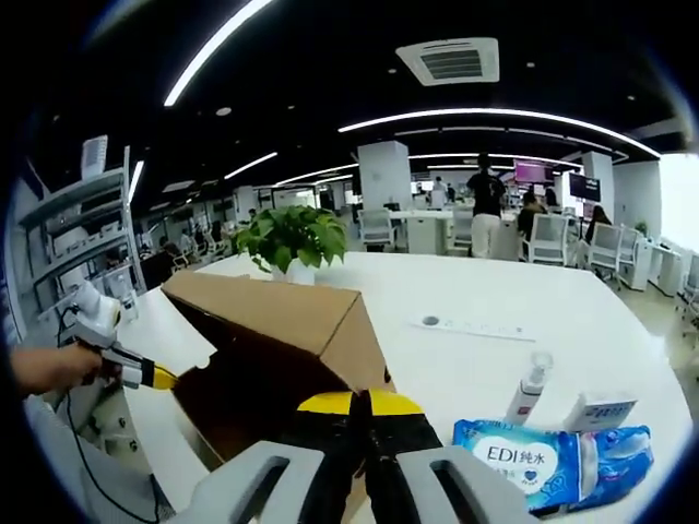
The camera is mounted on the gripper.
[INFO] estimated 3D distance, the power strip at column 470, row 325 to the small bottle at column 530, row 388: 29.6 cm
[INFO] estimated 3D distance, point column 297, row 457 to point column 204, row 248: 583.9 cm
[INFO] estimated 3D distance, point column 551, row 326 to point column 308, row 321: 56.7 cm
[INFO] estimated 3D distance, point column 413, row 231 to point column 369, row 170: 295.5 cm
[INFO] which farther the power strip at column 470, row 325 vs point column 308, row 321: the power strip at column 470, row 325
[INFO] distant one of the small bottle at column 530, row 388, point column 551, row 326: point column 551, row 326
